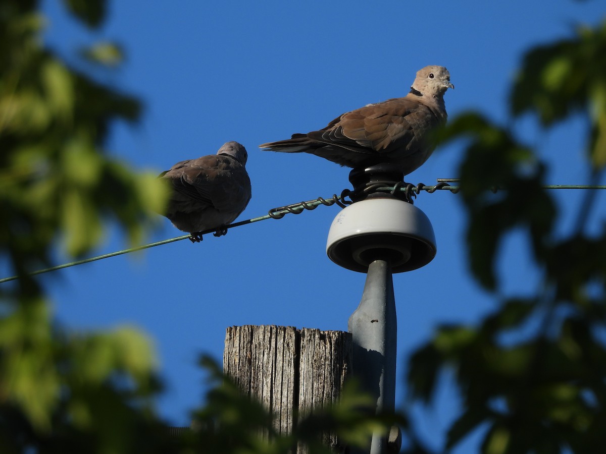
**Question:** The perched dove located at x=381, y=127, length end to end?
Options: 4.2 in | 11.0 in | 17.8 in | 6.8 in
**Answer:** 11.0 in

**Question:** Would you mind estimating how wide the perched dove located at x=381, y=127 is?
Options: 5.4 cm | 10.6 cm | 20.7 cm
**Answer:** 10.6 cm

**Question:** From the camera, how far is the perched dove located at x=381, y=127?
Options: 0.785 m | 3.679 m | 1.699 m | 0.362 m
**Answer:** 1.699 m

